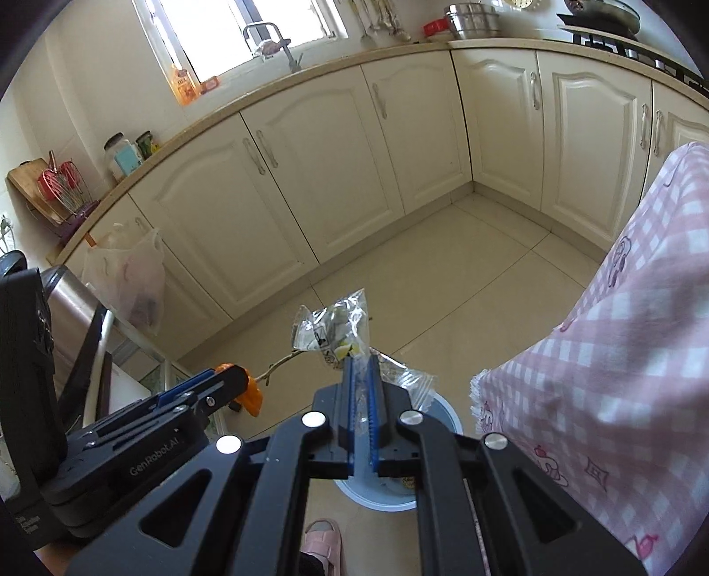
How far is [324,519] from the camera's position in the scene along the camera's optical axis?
0.54 m

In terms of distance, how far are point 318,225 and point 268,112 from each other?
45.0cm

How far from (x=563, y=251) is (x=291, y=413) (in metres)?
1.15

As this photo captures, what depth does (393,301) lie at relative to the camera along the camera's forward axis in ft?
3.12

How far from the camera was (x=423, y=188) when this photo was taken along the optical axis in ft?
3.56

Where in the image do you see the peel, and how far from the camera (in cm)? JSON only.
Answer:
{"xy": [251, 395], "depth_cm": 15.3}

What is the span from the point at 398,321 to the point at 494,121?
2.889 feet

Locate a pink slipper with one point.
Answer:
[324,545]

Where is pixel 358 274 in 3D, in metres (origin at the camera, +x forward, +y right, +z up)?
(1.087, 0.006, 0.086)

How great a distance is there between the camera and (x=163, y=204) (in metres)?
0.65

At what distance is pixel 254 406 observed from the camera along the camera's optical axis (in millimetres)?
157

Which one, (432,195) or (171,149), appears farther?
(432,195)

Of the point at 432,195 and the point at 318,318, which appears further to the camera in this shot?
the point at 432,195

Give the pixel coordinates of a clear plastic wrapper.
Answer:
(333, 327)

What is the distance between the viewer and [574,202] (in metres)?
0.71

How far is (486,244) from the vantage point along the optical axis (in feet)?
3.23

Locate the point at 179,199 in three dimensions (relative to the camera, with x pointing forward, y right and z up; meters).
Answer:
(0.669, -0.545, 0.297)

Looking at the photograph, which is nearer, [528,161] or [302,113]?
[302,113]

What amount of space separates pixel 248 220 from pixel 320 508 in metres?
0.90

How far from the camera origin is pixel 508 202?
3.446 ft
